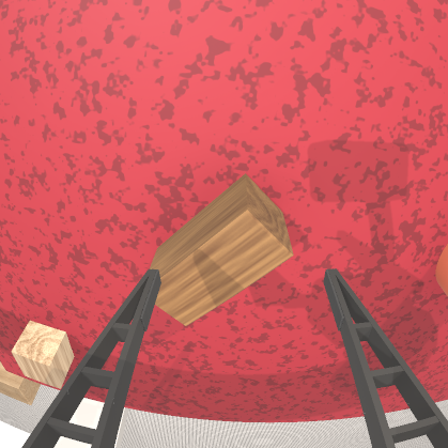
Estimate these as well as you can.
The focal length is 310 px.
The cube near <44, 354> is the target. How far do I shift sideways and vertically to align, in centimeters?

left: 17.7 / down: 14.2

From the wrist camera's point of view, how high or low is pixel <140, 81> relative to the gripper's aim, in centimeters?

up: 6.4

After going 1 cm forward, am I still short of the block near <220, 251>? (yes/no)

yes

Distance of the cube near <44, 354> from the lens, in centimeters? Just the number.

20.7

What's the straight-line gap from fingertip to pixel <82, 195>, in centimeters? Just the number.

12.9

Is pixel <140, 81> beyond where the jaws end up after a 5 cm advance along their pointing direction? (yes/no)

yes

